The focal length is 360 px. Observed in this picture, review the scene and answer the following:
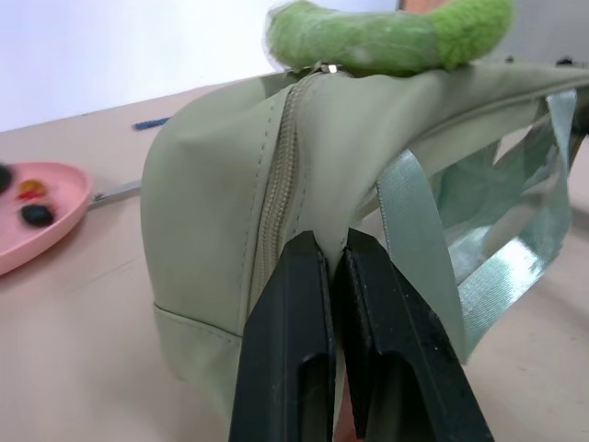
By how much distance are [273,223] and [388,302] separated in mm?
48

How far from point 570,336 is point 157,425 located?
257mm

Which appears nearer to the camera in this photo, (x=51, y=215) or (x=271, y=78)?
(x=271, y=78)

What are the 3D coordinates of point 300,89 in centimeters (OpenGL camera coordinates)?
(0.2, 3.9, -10.6)

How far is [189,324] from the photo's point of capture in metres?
0.133

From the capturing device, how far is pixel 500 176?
0.585 feet

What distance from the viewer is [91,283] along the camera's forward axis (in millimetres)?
255

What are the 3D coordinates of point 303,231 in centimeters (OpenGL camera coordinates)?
(0.2, -0.3, -9.4)

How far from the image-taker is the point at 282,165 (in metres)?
0.102

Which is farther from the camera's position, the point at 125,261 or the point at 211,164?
the point at 125,261

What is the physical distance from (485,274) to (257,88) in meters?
0.114

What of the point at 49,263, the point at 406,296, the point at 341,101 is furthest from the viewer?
the point at 49,263

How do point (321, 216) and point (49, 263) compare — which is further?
point (49, 263)

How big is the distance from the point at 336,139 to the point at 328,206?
0.73 inches

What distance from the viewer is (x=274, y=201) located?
10.4 centimetres

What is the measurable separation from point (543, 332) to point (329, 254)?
22.8 centimetres

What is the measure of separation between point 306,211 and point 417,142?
0.046m

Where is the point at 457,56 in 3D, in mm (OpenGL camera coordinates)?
(49, 50, -108)

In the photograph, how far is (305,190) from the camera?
97 millimetres

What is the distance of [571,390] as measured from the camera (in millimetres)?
205

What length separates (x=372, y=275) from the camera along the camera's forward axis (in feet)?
0.235

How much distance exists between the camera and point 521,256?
0.155 m

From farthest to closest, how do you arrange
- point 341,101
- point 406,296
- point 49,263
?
point 49,263 > point 341,101 > point 406,296
